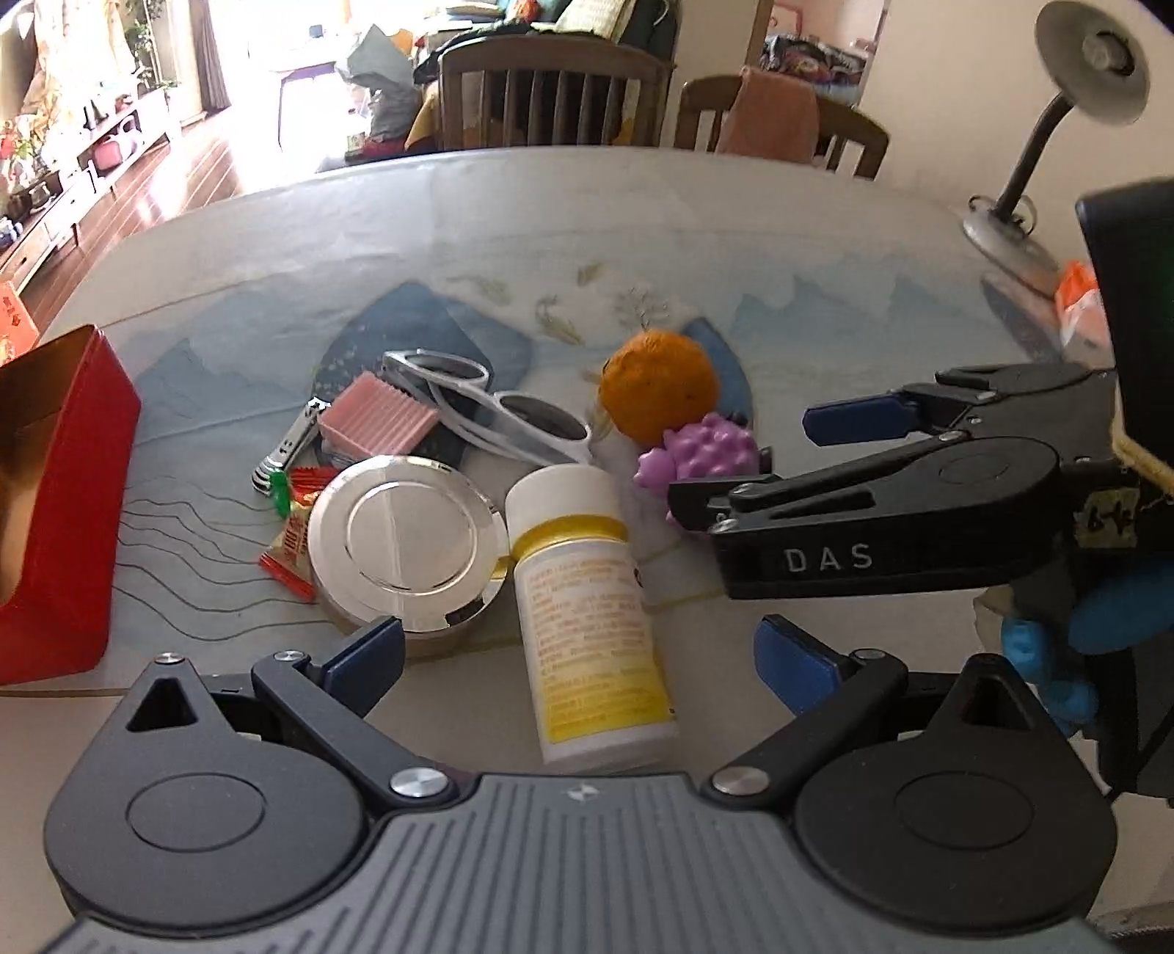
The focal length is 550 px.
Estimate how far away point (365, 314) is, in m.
0.31
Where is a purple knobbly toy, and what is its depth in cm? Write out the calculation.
Position in the image: (704, 456)
Opposite edges: (635, 470), (754, 439)
Size in the image = √((754 − 635)² + (470 − 439)²) = 123 px
Real size ≈ 5.1 cm
Distance from the camera = focal length × real size ÷ size in the image = 550 × 5.1 ÷ 123 = 22.8 cm
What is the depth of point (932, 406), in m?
0.17
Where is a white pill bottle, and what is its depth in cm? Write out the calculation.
Position in the image: (591, 616)
Opposite edges: (521, 627), (644, 606)
Size in the image = √((644 − 521)² + (627 − 606)²) = 125 px
Real size ≈ 4.2 cm
Distance from the camera = focal length × real size ÷ size in the image = 550 × 4.2 ÷ 125 = 18.5 cm
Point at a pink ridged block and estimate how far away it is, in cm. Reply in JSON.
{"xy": [378, 424], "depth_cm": 23.2}
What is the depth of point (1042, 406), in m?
0.12
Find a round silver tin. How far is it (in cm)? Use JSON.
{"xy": [408, 541], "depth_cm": 19.0}
